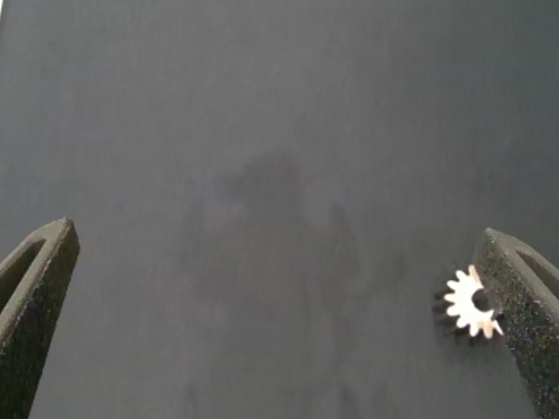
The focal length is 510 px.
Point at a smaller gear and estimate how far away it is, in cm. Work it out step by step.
Location: (471, 317)
Edges: (456, 280), (479, 333)
Apparent size = sqrt((479 - 456)^2 + (333 - 280)^2) = 58 px
True size ≈ 4.0 cm
Depth = focal length * true size / apparent size = 510 * 4.0 / 58 = 35.2 cm
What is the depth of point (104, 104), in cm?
44.3
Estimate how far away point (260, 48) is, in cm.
44.9
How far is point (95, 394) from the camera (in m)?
0.37
